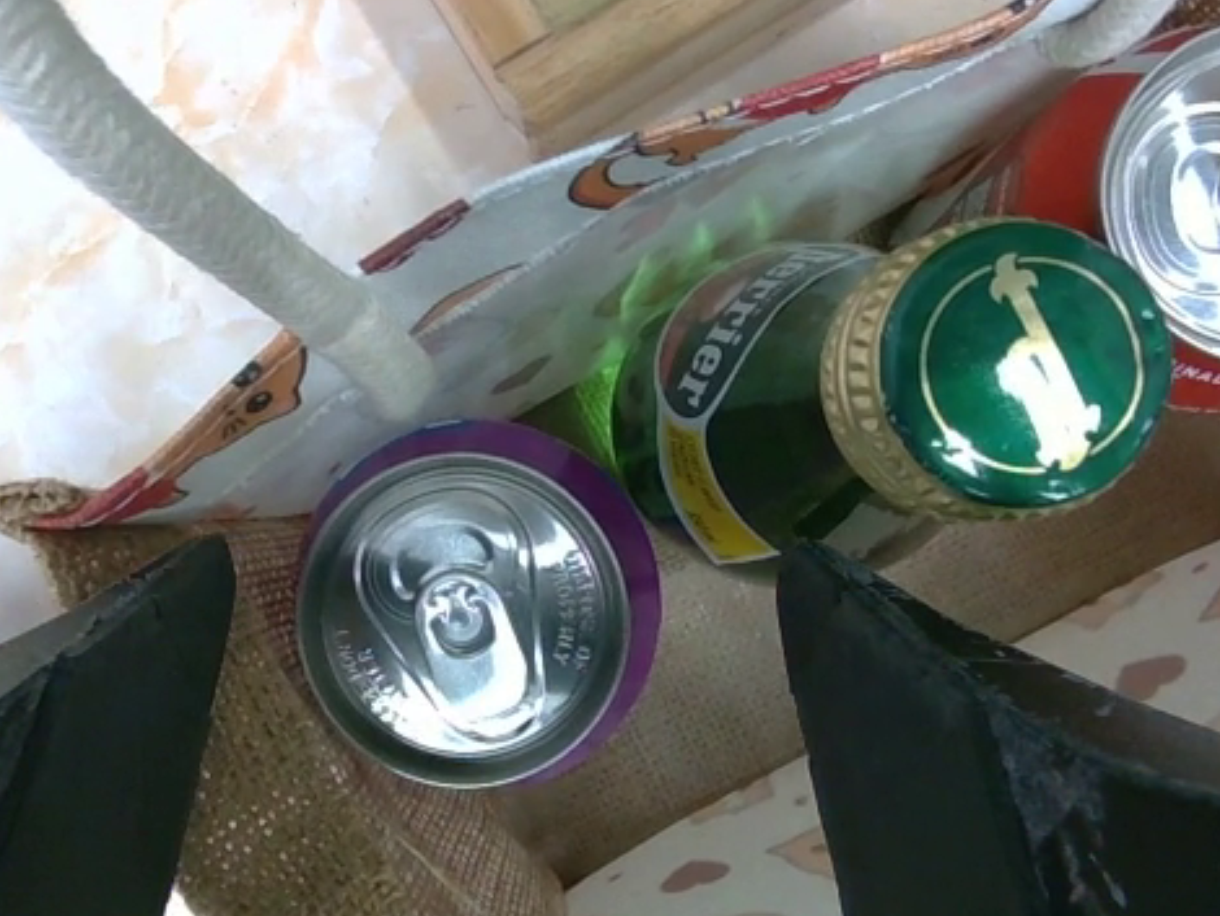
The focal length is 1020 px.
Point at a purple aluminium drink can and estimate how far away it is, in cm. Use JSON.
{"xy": [476, 616], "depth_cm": 16.1}
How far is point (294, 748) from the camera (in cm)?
15.4
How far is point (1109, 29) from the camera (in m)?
0.131
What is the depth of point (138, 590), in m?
0.121
